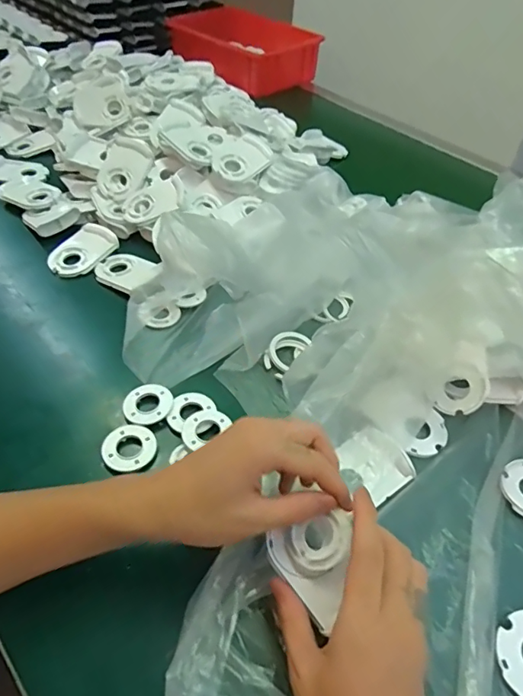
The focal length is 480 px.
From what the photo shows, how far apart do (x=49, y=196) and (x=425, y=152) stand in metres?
0.81

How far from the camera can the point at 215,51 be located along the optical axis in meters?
1.01

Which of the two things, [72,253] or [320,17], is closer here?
[72,253]

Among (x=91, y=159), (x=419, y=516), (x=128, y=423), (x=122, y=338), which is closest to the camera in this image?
(x=419, y=516)

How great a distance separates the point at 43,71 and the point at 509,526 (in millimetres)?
956

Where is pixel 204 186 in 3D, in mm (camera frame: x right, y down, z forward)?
(-76, -215, 644)

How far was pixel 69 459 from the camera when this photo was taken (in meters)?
0.40

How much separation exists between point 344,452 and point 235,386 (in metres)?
0.13

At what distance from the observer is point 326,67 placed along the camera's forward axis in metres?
1.69

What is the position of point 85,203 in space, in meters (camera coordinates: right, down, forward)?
(-0.241, -0.198, 0.663)

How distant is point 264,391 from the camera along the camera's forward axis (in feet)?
1.59

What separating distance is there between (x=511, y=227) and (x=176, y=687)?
500 mm

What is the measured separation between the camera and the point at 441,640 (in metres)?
0.33

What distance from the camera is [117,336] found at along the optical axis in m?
0.49

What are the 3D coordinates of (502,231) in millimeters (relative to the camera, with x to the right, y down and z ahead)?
(251, -121, 504)

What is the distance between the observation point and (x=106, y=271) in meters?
0.57

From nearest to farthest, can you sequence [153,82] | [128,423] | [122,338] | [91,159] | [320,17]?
1. [128,423]
2. [122,338]
3. [91,159]
4. [153,82]
5. [320,17]

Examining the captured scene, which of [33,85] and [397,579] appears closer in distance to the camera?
[397,579]

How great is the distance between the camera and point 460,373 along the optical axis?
1.489 ft

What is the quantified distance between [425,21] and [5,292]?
1.64m

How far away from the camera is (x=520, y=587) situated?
0.36 metres

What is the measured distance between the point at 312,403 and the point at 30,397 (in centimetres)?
25.4

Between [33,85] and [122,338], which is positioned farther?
[33,85]
